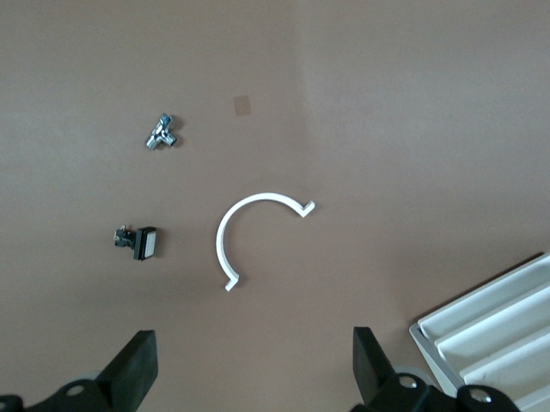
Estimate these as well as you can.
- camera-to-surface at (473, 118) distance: 52.3 cm
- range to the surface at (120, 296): 55.6 cm
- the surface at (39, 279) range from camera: 55.3 cm
